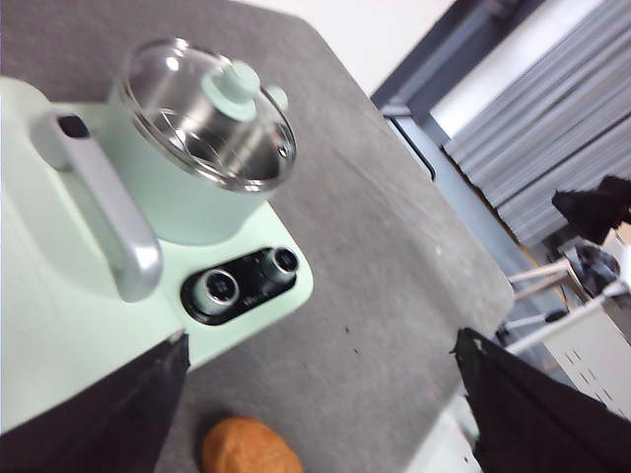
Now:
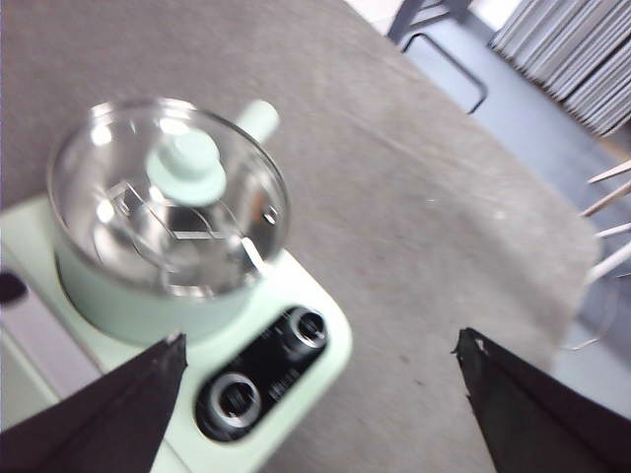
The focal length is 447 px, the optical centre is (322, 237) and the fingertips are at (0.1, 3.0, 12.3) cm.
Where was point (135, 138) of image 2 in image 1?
[189, 76]
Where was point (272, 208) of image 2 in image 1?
[285, 146]
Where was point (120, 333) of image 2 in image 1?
[140, 204]
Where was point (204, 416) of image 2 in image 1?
[188, 298]
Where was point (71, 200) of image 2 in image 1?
[139, 89]
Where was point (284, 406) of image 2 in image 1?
[254, 314]
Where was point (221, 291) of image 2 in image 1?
[230, 181]
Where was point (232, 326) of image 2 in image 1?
[220, 243]
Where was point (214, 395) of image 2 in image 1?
[201, 280]
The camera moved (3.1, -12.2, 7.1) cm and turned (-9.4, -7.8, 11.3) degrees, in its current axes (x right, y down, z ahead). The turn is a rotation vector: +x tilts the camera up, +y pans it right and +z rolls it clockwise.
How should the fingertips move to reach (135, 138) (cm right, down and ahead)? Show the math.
Match in image 1: (189, 76)
Lens distortion: small
Corrected for the turn = (189, 76) rotated by (9.4, 7.8, -11.3) degrees = (209, 21)
Disparity in y = 21 - 138 = -117 px
Pixels from centre = 21 - 237 = -216 px
Depth = (focal length * move down - pixels from centre * move ahead) / disparity = (447 * (-12.2) - (-216) * 7.1) / (-117) = (-5453.4 - (-1533.6)) / (-117) = -3919.8 / (-117) = 33.5 cm
Right of the camera = (x - centre x) * depth / focal length = (135 - 322) * 33.5 / 447 = -14.0 cm
Down from the camera = (y - centre y) * depth / focal length = (138 - 237) * 33.5 / 447 = -7.4 cm
From the fingertips = (right, down, depth) - fingertips = (-14.0, -7.4, 33.5) - (0.1, 3.0, 12.3) = (-14.1, -10.4, 21.2) cm
Is that point where the fingertips would close? no
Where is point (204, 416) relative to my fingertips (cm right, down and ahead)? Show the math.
Match in image 1: (188, 298)
Lens distortion: small
Corrected for the turn = (188, 298) rotated by (9.4, 7.8, -11.3) degrees = (260, 242)
Disparity in y = 242 - 416 = -174 px
Pixels from centre = 242 - 237 = 5 px
Depth = (focal length * move down - pixels from centre * move ahead) / disparity = (447 * (-12.2) - 5 * 7.1) / (-174) = (-5453.4 - 35.5) / (-174) = -5488.9 / (-174) = 31.5 cm
Right of the camera = (x - centre x) * depth / focal length = (204 - 322) * 31.5 / 447 = -8.3 cm
Down from the camera = (y - centre y) * depth / focal length = (416 - 237) * 31.5 / 447 = 12.6 cm
From the fingertips = (right, down, depth) - fingertips = (-8.3, 12.6, 31.5) - (0.1, 3.0, 12.3) = (-8.4, 9.6, 19.2) cm
Is that point where the fingertips would close? no
